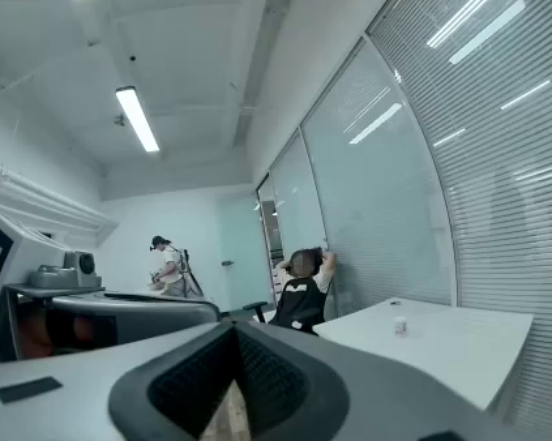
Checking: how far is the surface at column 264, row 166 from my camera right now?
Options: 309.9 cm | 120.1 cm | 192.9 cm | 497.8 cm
309.9 cm
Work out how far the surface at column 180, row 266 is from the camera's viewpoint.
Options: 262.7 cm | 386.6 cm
262.7 cm
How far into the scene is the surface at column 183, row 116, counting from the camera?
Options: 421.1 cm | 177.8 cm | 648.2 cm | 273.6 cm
273.6 cm
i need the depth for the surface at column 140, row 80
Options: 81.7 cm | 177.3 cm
177.3 cm
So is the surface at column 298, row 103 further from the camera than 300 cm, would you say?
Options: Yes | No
No
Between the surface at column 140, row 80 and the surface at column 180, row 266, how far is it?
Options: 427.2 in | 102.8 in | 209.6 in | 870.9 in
102.8 in
